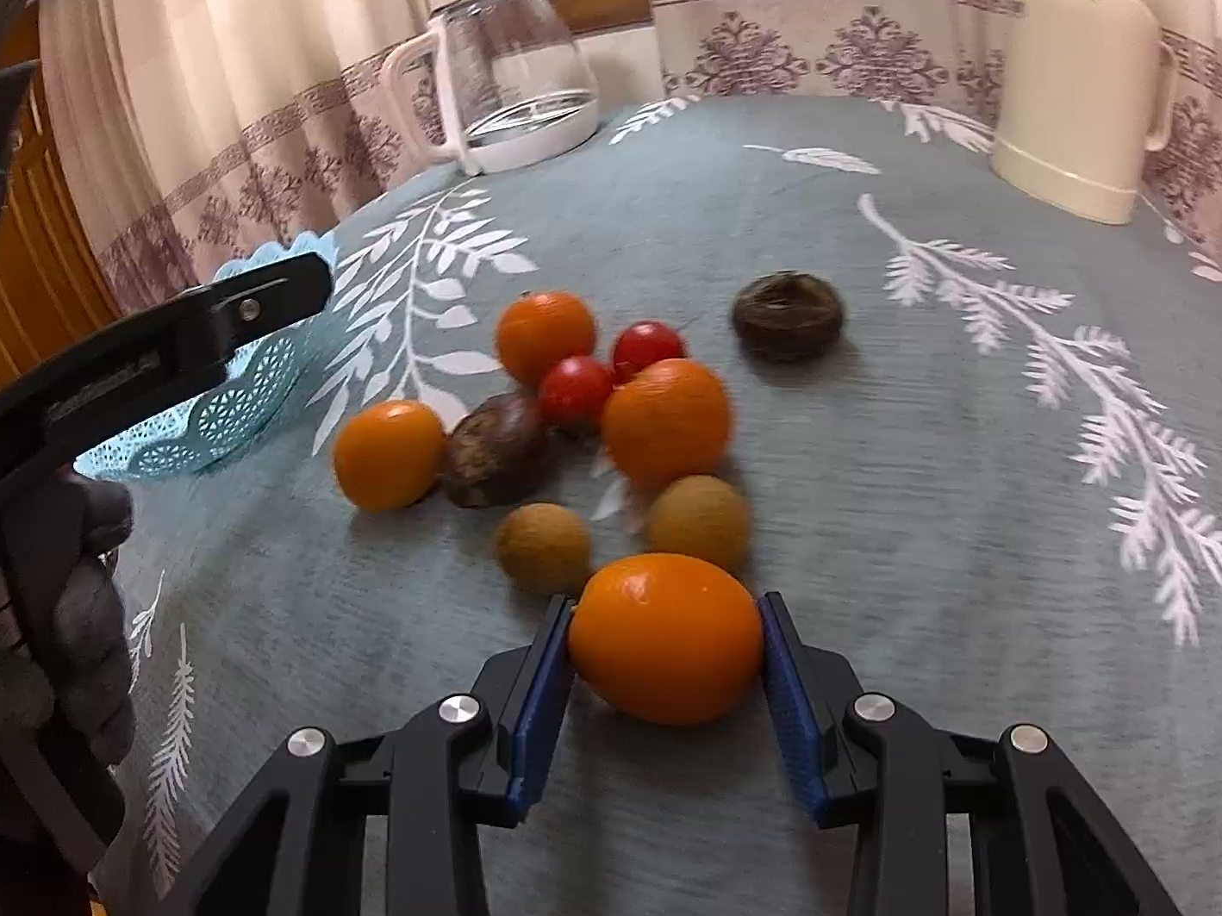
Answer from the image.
[request] Assuming they are the same real size, which would fill more of this camera's frame, the orange seen at (663, 640) or the dark brown fruit seen at (788, 317)?
[reply] the orange
[request] If you index the photo as a matrix with rows counted from the top, does the orange seen at (663, 640) sit in an earlier row than the dark brown fruit seen at (788, 317)?
[reply] no
[request] If a banner gradually covered the image from the bottom up, which of the orange seen at (663, 640) or the dark brown fruit seen at (788, 317) would be hidden first?
[reply] the orange
